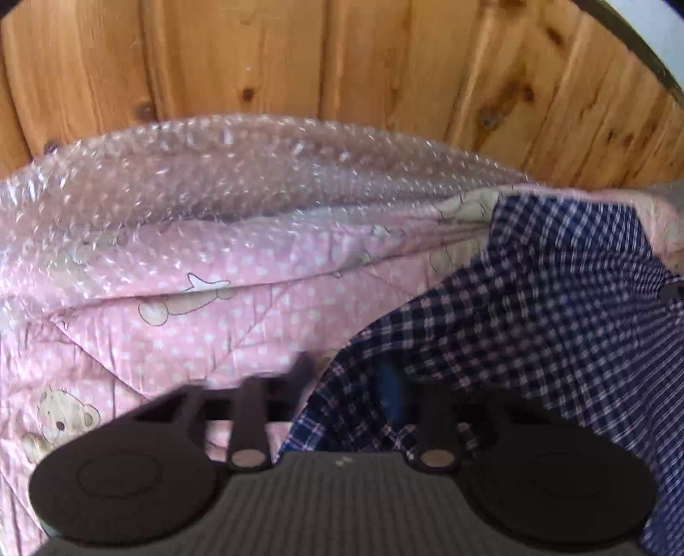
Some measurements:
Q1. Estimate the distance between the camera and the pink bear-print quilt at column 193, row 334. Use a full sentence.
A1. Looking through the camera, the pink bear-print quilt at column 193, row 334 is about 13.4 centimetres away.

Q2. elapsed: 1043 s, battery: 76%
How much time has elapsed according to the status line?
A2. 1043 seconds

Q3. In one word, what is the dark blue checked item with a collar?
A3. Shirt

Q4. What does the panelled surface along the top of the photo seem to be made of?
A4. It seems to be made of knotty wooden planks.

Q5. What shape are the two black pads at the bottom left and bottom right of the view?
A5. They have rounded, roughly circular ends.

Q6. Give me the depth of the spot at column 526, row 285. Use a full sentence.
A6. Along the camera's viewing axis, the spot at column 526, row 285 is 16.7 centimetres out.

